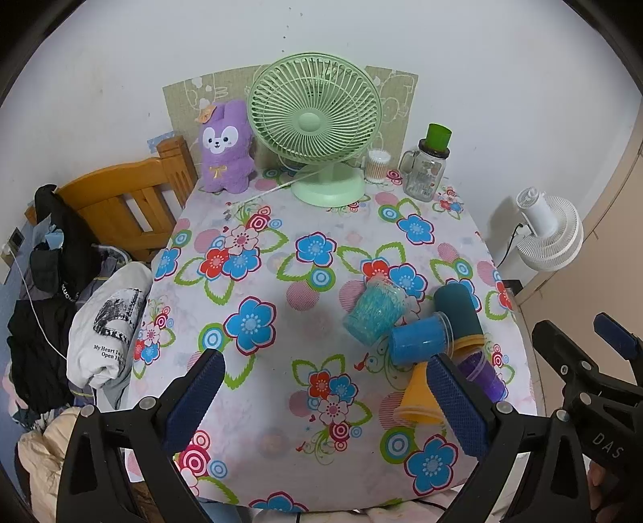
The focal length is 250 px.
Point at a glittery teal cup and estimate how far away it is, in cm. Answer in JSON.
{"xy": [380, 305], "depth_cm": 32.7}
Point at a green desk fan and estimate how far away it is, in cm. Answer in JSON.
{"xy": [313, 106], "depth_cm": 29.8}
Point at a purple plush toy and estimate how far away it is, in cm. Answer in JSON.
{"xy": [226, 131], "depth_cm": 44.3}
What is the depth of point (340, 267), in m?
0.44
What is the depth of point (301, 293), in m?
0.41
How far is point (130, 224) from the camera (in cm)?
67.1
